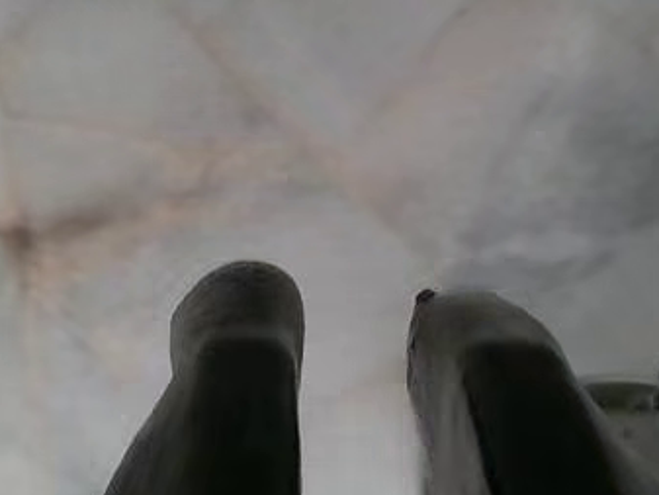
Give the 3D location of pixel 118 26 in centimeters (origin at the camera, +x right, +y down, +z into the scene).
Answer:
(-17.3, -18.0, 62.5)

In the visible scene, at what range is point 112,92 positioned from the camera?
2.057ft

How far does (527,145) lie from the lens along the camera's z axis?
0.645 metres

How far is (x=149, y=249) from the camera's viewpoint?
63.3 centimetres

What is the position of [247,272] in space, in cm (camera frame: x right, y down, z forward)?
(-1.1, 0.3, 10.4)

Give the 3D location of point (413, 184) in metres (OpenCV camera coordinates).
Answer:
(0.067, -0.051, 0.641)

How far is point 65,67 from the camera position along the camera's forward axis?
62.5cm

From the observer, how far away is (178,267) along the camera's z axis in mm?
634

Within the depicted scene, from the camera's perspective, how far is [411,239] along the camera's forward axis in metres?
0.642

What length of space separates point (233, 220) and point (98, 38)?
0.185 metres

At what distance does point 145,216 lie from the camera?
63.2cm

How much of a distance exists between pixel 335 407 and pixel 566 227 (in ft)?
0.779

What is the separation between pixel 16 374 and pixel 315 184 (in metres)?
0.290

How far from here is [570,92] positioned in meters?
0.646

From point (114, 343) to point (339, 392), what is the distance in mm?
187

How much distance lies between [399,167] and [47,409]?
349 millimetres

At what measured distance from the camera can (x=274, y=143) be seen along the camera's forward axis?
2.083ft

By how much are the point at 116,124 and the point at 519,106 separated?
1.076 feet
